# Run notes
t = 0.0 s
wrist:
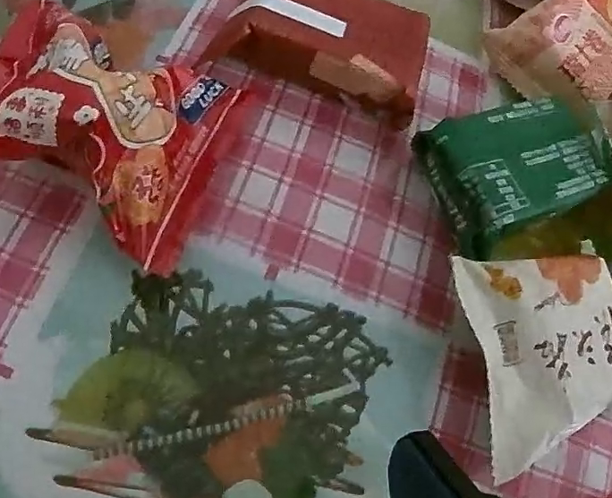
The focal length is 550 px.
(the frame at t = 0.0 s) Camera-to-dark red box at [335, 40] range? The camera is 17.5 cm from the dark red box at [335, 40].
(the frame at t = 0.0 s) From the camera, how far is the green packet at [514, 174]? 17.1 cm.
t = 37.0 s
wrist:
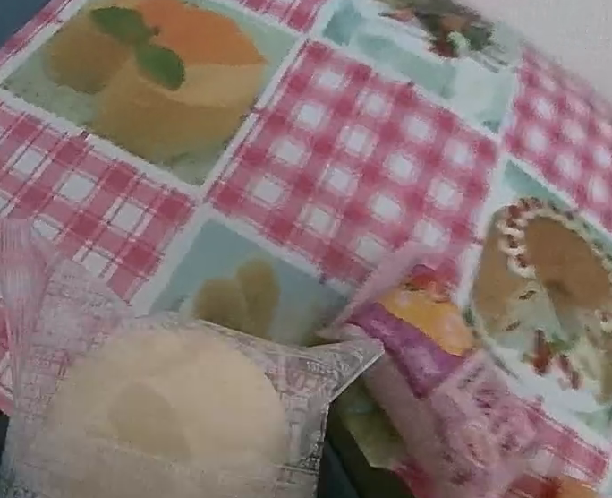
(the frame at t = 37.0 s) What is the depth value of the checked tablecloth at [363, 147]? Close to 26.6 cm.
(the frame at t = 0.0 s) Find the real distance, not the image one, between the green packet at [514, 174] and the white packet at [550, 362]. The distance is about 5.9 cm.
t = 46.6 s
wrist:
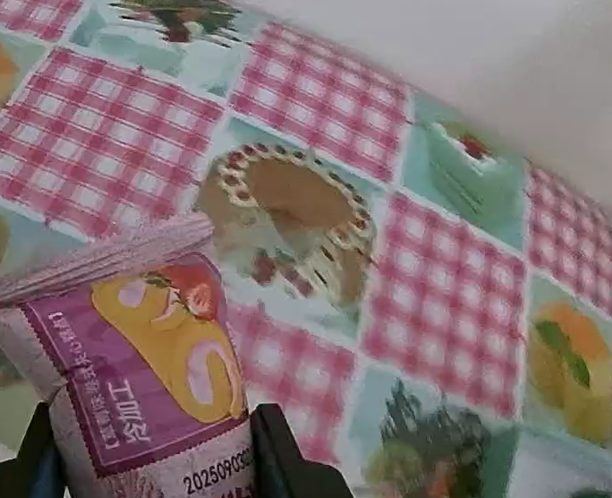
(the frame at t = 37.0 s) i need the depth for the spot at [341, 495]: Approximately 8.9 cm.
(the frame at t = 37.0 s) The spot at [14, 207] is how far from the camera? Its depth is about 20.0 cm.
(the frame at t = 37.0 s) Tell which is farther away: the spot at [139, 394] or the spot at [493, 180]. The spot at [493, 180] is more distant.
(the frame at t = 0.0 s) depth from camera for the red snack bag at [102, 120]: 12.4 cm from the camera.
